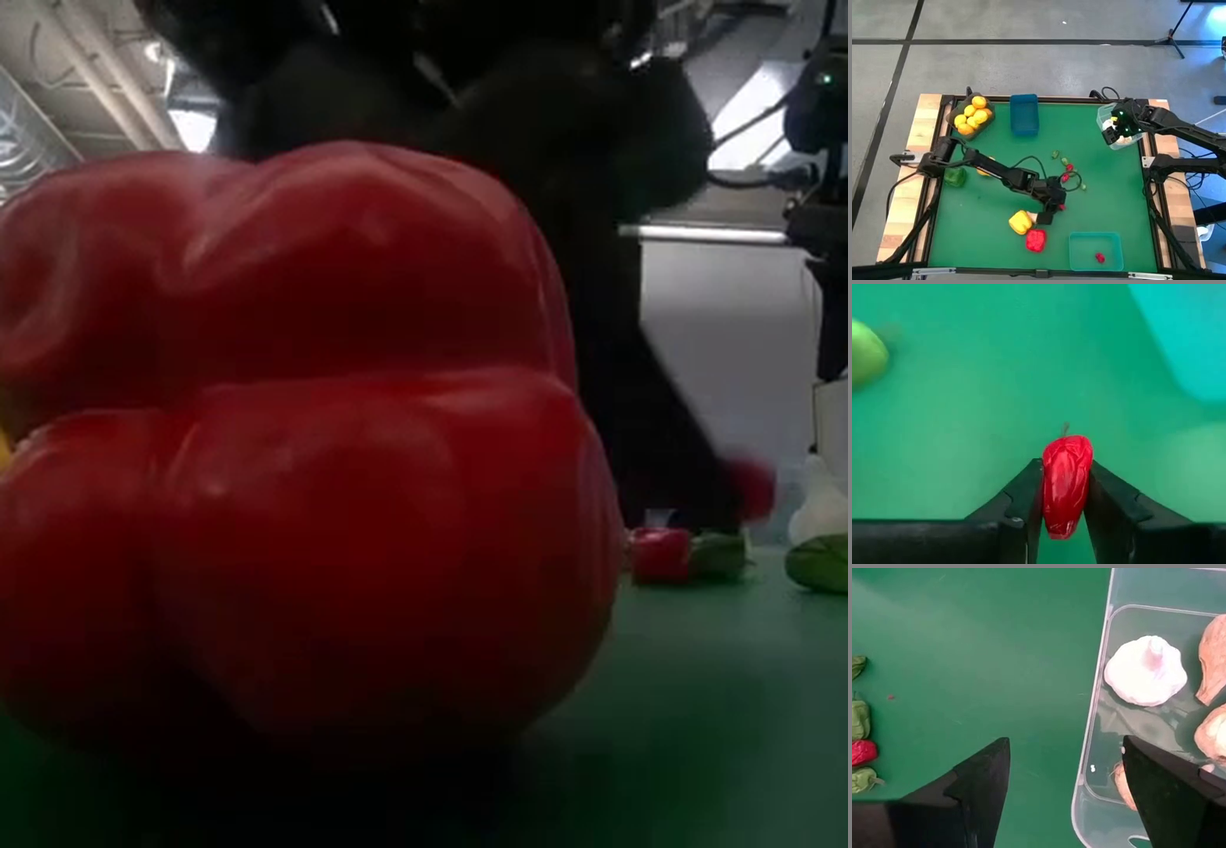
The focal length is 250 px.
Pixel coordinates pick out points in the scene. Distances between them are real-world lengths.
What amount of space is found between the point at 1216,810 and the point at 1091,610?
8.03 inches

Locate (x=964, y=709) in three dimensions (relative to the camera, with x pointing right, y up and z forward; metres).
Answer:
(-0.069, -0.001, 0.233)

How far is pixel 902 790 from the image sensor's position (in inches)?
9.16

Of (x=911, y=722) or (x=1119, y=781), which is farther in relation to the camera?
(x=911, y=722)

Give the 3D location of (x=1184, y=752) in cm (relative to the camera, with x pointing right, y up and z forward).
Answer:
(12.0, -3.6, 20.8)

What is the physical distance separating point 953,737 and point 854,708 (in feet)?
0.315

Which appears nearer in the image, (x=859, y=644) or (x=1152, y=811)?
(x=1152, y=811)

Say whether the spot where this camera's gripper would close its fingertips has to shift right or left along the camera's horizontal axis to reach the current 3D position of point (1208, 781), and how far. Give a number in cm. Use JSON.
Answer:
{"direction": "right", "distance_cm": 3.4}

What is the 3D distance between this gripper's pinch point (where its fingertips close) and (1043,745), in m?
0.113

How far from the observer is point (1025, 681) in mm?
229

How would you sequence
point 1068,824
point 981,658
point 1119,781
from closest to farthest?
1. point 1119,781
2. point 1068,824
3. point 981,658

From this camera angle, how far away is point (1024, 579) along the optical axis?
0.779 feet

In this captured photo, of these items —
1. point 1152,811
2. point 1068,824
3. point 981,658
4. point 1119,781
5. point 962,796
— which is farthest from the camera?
point 981,658

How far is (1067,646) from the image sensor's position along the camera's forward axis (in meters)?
0.227

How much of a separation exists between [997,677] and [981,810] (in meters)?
0.172

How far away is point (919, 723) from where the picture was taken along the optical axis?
0.777 ft

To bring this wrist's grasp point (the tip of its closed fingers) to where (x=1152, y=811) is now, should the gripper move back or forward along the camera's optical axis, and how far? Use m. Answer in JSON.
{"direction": "back", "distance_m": 0.027}

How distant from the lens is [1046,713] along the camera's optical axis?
0.733 feet

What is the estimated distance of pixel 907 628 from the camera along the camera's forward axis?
24.8 cm

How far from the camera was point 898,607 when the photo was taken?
0.251 meters

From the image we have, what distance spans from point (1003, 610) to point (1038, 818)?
0.191 meters

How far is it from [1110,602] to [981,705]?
0.149 m

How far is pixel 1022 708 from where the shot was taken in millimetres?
227

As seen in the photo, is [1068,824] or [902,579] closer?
[1068,824]

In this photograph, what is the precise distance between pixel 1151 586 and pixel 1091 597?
0.177 feet

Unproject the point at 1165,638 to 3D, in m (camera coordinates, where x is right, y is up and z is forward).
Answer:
(0.110, 0.061, 0.218)

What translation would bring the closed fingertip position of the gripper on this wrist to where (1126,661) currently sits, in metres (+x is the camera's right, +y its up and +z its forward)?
(0.055, 0.053, 0.079)
